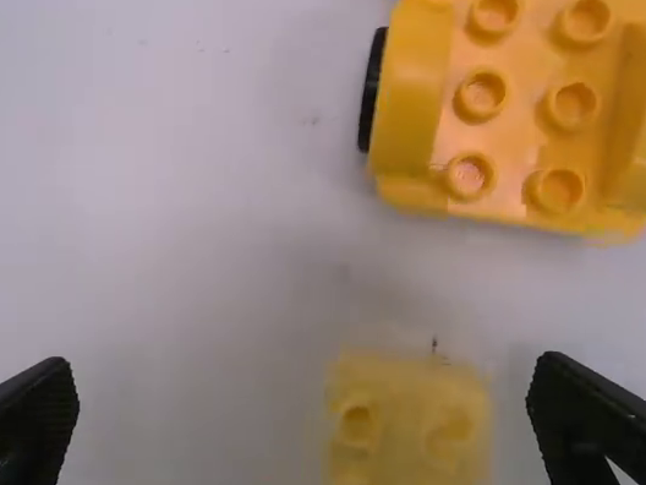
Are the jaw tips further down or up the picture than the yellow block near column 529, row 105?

down

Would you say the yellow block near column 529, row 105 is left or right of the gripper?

right

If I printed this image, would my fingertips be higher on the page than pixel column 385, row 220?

no

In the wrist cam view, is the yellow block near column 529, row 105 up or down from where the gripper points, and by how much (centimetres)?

up by 5.1 centimeters

